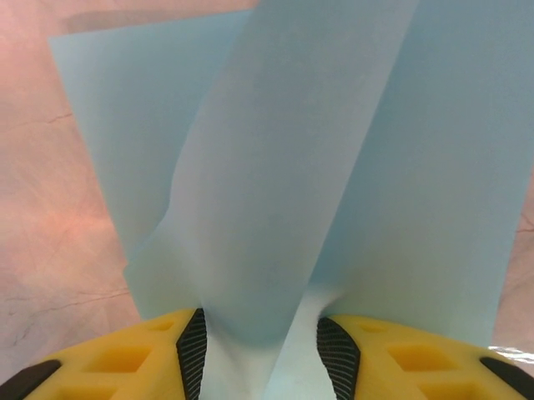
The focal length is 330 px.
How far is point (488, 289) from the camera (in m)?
0.067
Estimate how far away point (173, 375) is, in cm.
6.5
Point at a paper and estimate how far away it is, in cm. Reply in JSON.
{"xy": [414, 252], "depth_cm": 7.1}
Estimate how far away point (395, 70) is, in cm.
6.1
